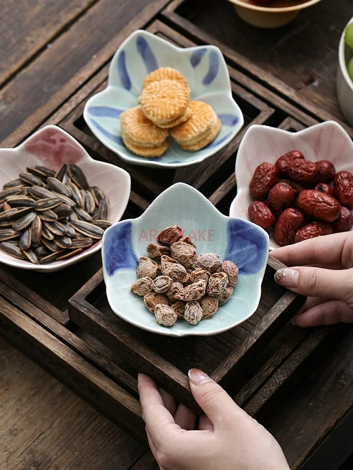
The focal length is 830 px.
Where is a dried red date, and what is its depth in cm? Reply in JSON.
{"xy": [318, 205], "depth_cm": 64.4}
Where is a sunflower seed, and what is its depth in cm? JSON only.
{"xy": [88, 229], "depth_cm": 64.7}
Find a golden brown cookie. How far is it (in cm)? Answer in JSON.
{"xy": [164, 100], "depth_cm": 66.8}
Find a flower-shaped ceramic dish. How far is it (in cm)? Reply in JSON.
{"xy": [205, 239], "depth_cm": 62.2}
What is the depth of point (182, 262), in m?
0.59
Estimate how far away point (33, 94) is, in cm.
74.2
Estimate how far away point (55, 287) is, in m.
0.66
